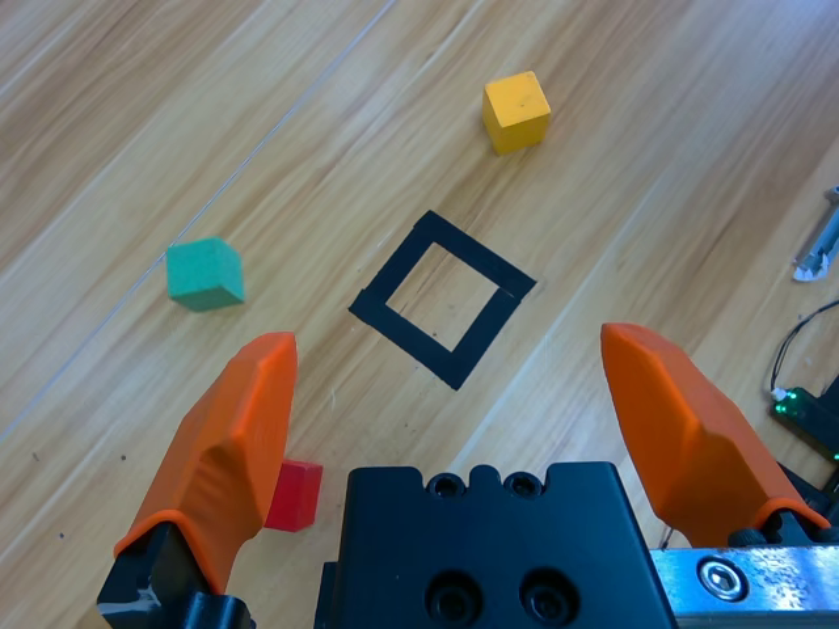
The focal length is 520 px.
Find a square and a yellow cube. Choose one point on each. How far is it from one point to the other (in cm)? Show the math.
Square: pixel (452, 366), depth ≈ 37.7 cm
Yellow cube: pixel (517, 110), depth ≈ 38.2 cm
Gap in the image plane ≈ 19.6 cm
Depth gap = 38.2 - 37.7 = 0.5 cm
Distance = sqrt(gap in the image plane^2 + depth gap^2) = sqrt(19.6^2 + 0.5^2) = 19.6 cm
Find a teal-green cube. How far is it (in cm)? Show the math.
Position in the image: (202, 267)
Edge pixels: (167, 282), (242, 267)
Size in the image = sqrt((242 - 167)^2 + (282 - 267)^2) = 76 px
Actual size ≈ 5.6 cm
Depth = focal length * actual size / size in the image = 520 * 5.6 / 76 = 38.3 cm
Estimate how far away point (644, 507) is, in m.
0.336
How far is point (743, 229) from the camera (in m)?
0.384
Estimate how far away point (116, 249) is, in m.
0.426
